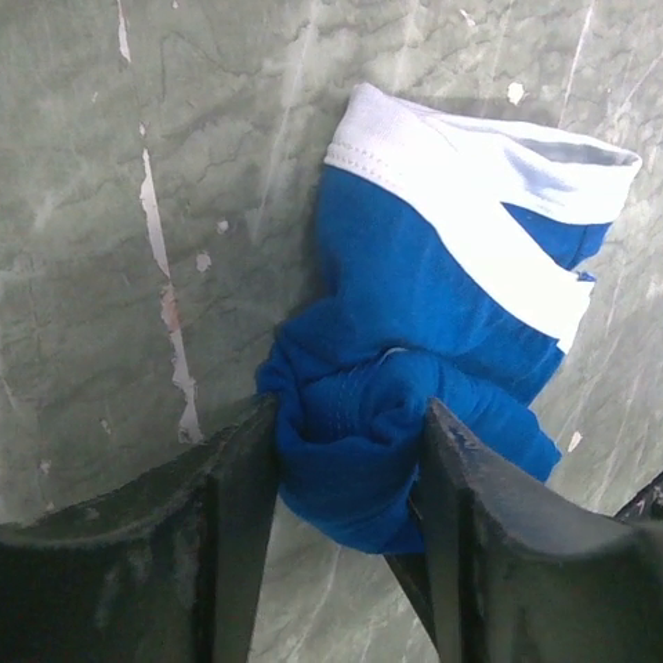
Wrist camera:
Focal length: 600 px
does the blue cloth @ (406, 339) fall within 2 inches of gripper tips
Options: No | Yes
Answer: Yes
